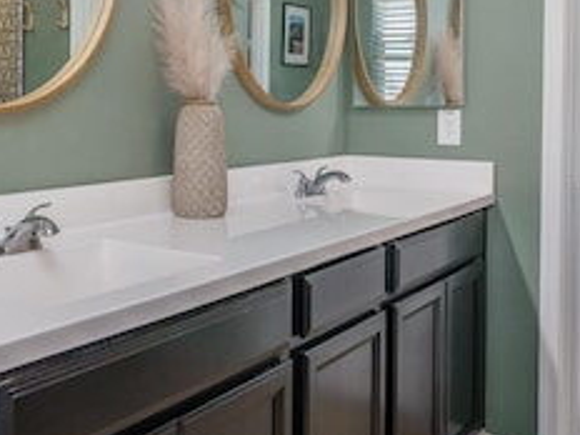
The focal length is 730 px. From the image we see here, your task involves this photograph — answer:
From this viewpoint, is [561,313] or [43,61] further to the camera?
[561,313]

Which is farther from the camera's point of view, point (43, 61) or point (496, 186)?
point (496, 186)

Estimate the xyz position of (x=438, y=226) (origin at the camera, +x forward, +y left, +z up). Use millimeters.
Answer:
(2281, -427, -11)

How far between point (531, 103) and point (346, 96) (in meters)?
0.68

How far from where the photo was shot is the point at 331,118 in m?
2.80

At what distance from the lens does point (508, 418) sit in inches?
107

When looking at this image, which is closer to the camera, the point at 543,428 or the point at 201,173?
the point at 201,173

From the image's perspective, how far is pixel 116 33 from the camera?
182 centimetres

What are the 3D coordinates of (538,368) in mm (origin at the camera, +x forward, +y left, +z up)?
(2630, -788, -469)

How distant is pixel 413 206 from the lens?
94.3 inches

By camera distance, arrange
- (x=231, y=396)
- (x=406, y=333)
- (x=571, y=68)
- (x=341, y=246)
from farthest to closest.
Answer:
1. (x=571, y=68)
2. (x=406, y=333)
3. (x=341, y=246)
4. (x=231, y=396)

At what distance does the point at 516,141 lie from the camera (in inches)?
101

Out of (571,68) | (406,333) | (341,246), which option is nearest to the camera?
(341,246)

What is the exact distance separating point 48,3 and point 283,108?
3.43ft

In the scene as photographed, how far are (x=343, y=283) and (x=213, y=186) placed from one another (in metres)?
0.46

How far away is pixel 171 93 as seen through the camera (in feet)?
6.65

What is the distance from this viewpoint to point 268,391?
1521mm

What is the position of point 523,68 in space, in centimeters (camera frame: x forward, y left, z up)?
(252, -76, 51)

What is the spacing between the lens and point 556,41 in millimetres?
2436

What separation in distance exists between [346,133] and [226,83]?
0.77 metres

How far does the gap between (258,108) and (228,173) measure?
318 mm

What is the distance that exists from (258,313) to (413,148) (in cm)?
147

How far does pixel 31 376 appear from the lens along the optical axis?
1.01 meters
